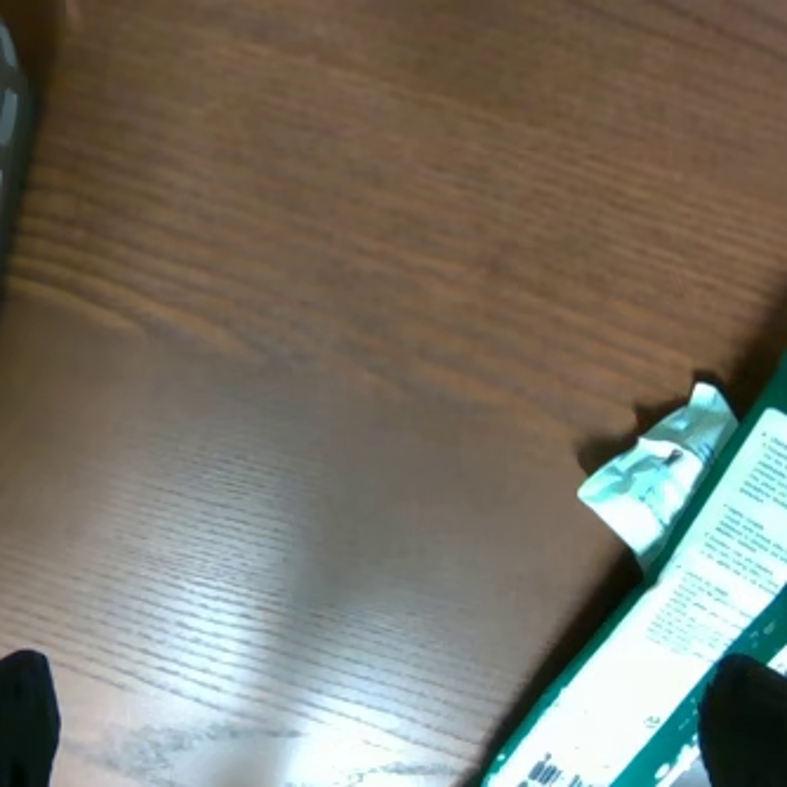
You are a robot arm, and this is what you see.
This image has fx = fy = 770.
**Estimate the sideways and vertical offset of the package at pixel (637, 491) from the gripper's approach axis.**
0.125m right; 0.113m down

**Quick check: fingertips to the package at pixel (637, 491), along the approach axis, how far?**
0.236m

